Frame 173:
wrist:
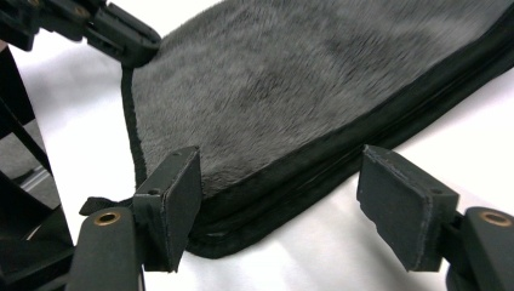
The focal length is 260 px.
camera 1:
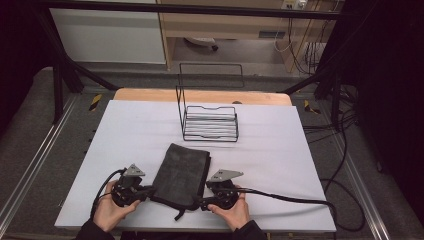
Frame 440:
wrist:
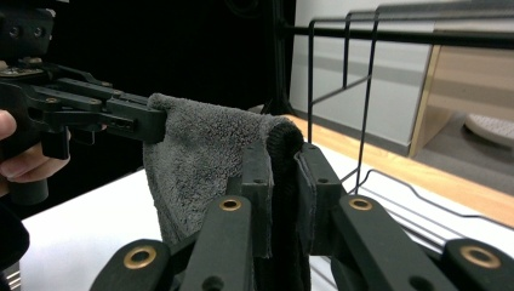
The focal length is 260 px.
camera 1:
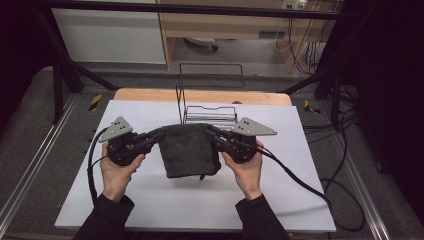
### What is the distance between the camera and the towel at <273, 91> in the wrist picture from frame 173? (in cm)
14.9 centimeters

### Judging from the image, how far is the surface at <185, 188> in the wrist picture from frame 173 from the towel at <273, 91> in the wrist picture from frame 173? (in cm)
9.0 centimeters

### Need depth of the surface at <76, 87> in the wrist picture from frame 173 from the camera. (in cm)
22.2 centimeters

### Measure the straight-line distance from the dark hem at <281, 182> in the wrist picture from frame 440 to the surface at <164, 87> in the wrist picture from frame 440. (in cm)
138.7 centimeters

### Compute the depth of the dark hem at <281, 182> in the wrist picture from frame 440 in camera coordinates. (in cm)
9.7 centimeters

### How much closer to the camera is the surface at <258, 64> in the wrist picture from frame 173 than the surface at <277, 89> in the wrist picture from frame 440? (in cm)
141.4 centimeters

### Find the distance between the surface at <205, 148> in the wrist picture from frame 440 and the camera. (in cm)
15.5 centimeters

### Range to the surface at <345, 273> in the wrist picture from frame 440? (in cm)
6.8 centimeters

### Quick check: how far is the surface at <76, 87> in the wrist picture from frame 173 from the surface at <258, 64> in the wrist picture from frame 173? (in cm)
16.6 centimeters

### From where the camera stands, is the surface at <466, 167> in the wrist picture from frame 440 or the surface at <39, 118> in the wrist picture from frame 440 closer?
The surface at <39, 118> in the wrist picture from frame 440

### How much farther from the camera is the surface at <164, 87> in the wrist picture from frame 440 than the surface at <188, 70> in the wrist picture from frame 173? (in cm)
118.4 centimeters

